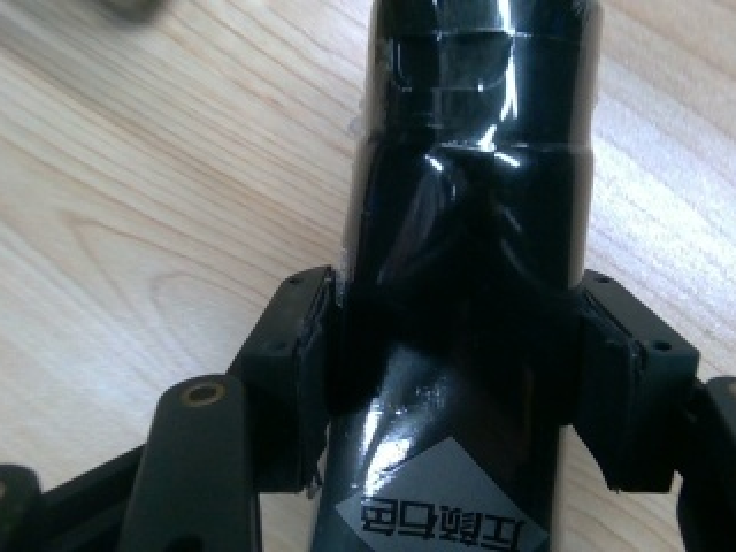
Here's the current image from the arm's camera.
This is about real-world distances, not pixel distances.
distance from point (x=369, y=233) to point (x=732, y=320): 9.8 cm.
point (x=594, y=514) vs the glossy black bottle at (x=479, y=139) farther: Point (x=594, y=514).
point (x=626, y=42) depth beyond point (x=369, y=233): 3.7 cm.
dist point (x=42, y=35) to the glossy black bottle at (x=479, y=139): 13.1 cm.
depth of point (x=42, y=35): 14.0 cm.
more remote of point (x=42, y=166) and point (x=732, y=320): Point (x=42, y=166).
